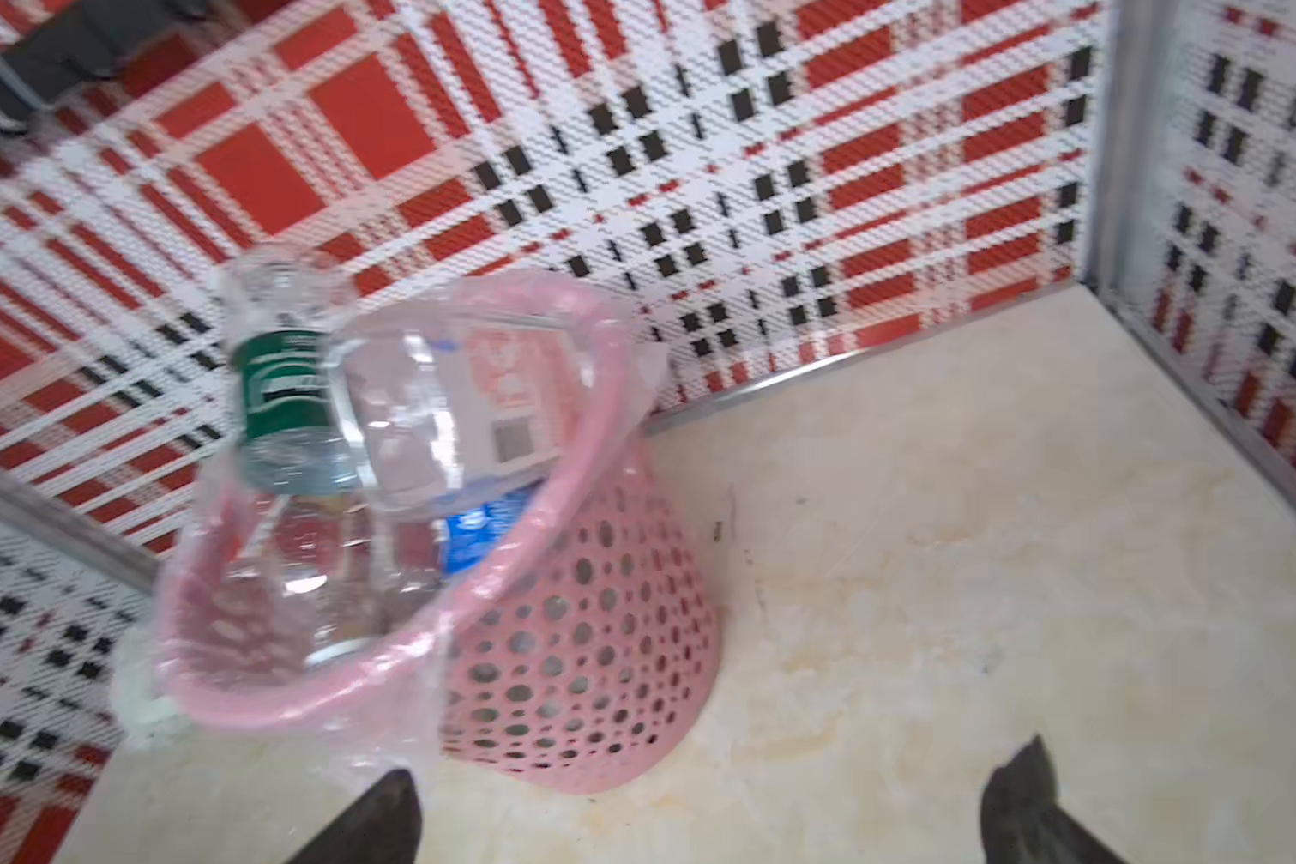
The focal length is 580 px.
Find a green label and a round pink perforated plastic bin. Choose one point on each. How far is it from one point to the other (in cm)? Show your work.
Green label: pixel (277, 360), depth ≈ 26.9 cm
Round pink perforated plastic bin: pixel (580, 631), depth ≈ 28.2 cm
Offset across the image ≈ 18.5 cm
Depth offset = 28.2 − 26.9 = 1.3 cm
Total distance = √(offset across the image² + depth offset²) = √(18.5² + 1.3²) = 18.5 cm
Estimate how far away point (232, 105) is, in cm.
43.1
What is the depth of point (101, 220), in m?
0.481
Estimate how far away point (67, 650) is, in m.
0.707
